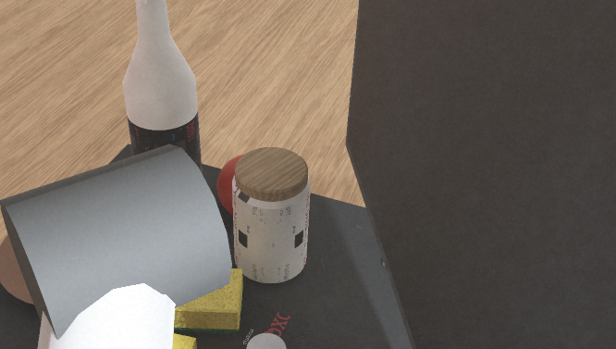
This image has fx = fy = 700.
The Euclidean distance from the jar at pixel (271, 214) to the bottle at pixel (159, 78) measures 176 mm.
The distance between the lens and the jar at pixel (271, 214) is 693 mm.
The Euclidean distance from the spot at pixel (495, 223) to the spot at pixel (349, 183) measures 1914 mm.
